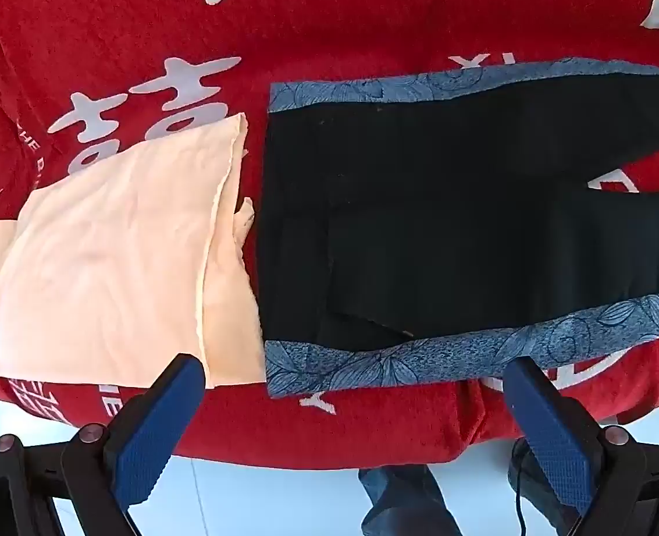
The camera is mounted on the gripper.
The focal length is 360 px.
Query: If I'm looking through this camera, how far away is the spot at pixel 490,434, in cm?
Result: Maybe 31.0 centimeters.
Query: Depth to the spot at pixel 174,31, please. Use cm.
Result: Close to 36.8 centimeters.
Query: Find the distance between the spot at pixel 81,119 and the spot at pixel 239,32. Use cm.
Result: About 32.1 centimeters.
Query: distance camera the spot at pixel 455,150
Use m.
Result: Roughly 0.339 meters from the viewpoint.
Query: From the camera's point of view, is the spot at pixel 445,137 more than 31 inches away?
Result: No.
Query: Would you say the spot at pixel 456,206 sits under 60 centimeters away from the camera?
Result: Yes.
